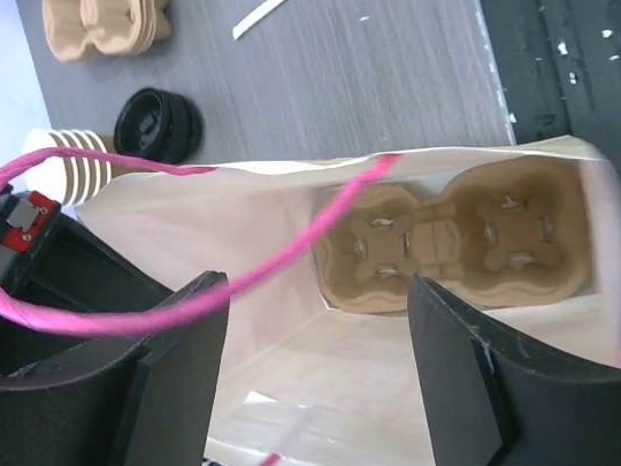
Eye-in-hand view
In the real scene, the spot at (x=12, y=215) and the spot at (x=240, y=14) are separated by 0.421m, point to point.
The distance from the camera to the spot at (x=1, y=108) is 0.728m.
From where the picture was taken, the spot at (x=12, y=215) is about 0.140m away.
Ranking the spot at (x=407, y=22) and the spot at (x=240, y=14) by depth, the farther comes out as the spot at (x=240, y=14).
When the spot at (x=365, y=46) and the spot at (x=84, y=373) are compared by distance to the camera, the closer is the spot at (x=84, y=373).
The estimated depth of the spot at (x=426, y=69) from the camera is 0.384m.
